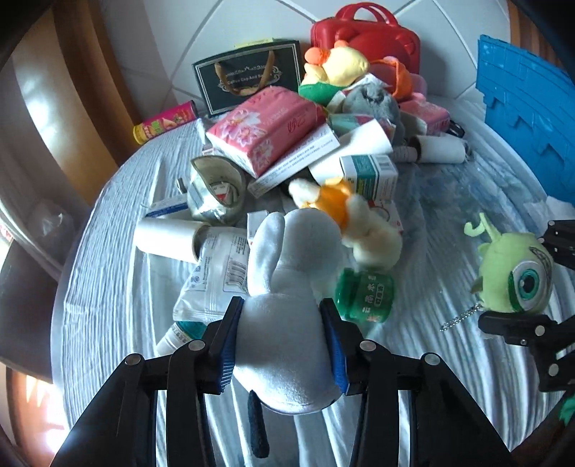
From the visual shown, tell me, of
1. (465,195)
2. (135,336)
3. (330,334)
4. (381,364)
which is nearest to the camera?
(381,364)

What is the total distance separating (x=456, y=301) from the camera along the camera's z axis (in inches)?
6.40

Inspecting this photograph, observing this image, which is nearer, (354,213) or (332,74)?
(354,213)

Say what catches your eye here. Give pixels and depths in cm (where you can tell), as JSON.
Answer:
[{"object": "blue crate", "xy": [521, 119]}, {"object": "black gift bag", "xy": [248, 79], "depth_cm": 44.6}, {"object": "white plush", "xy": [288, 287], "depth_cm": 11.4}, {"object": "table", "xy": [108, 287], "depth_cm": 23.9}]

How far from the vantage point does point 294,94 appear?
22.7cm

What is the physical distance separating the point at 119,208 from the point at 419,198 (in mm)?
516

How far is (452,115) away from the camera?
399 millimetres

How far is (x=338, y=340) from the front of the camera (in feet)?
0.274

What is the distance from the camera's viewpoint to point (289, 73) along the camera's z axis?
43.8cm

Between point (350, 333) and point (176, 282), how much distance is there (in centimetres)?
20.5

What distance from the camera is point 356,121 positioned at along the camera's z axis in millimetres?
244

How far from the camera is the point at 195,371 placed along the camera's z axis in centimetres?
6.3

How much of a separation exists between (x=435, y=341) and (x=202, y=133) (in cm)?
55.7

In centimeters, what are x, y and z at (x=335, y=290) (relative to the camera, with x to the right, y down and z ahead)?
(3.9, 3.3, 15.9)

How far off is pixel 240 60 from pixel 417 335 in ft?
2.063

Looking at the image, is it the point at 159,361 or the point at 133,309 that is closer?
the point at 159,361

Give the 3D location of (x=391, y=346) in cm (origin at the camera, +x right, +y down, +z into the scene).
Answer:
(9.1, 8.5, 15.6)

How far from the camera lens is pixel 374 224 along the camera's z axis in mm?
163
